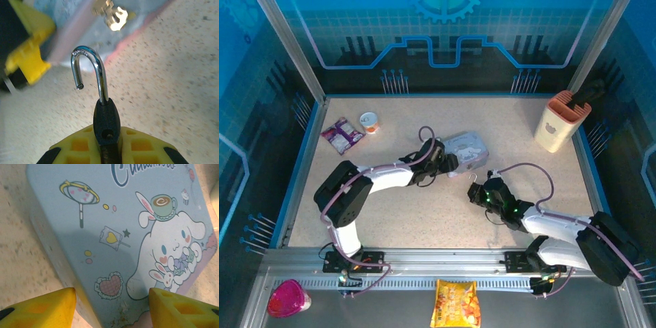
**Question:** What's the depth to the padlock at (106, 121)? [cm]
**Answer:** 7.1 cm

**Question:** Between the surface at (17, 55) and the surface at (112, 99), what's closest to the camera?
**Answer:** the surface at (17, 55)

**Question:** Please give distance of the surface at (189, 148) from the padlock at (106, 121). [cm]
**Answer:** 8.3 cm

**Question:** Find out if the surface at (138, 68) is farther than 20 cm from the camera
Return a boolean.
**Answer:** false

